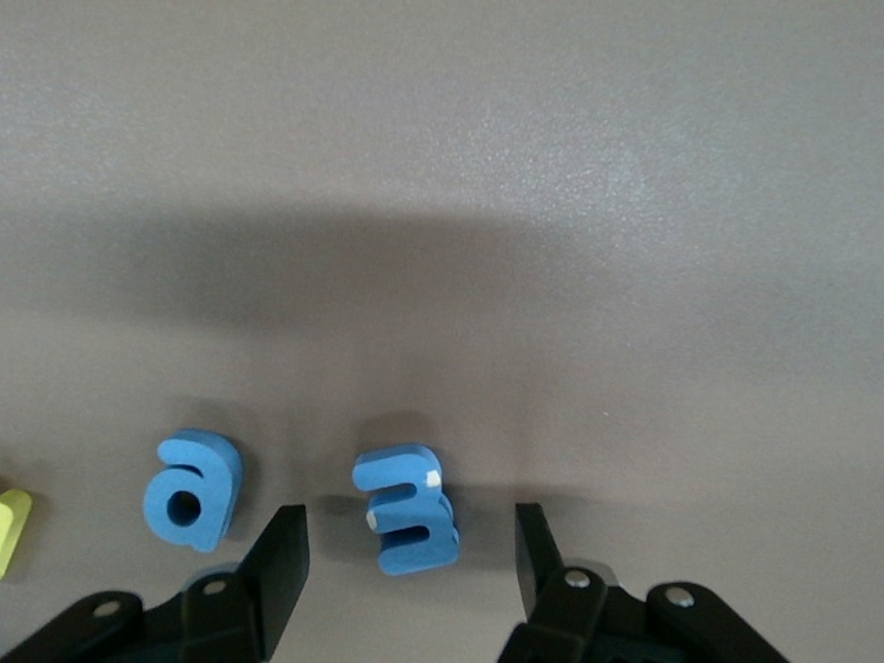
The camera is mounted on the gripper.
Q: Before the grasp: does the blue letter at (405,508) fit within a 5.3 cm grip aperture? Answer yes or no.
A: Yes
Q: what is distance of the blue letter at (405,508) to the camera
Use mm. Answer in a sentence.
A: The z-distance from the camera to the blue letter at (405,508) is 150 mm.
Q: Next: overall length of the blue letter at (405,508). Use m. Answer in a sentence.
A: End to end, the blue letter at (405,508) spans about 0.037 m.
